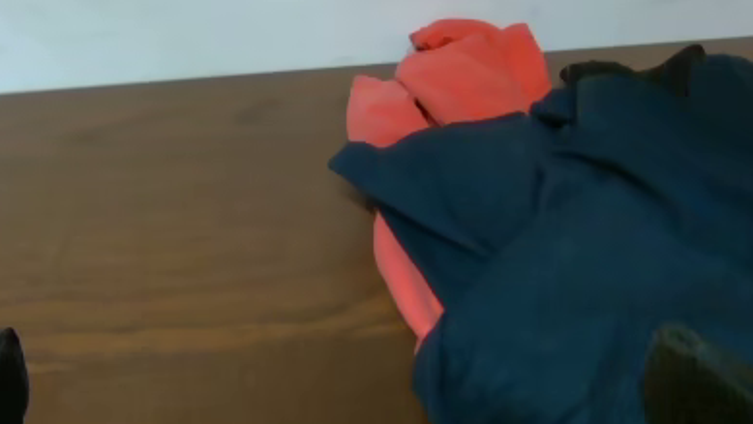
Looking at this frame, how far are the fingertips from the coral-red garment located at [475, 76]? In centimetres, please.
Approximately 44.2 cm.

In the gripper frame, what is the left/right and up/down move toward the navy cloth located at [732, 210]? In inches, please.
Right 8.5 in and down 3.9 in.

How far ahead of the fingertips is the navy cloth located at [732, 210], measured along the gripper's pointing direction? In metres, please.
Approximately 0.221 m.

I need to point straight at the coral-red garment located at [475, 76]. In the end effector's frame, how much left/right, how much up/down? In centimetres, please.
Right 11.5 cm and down 8.7 cm.

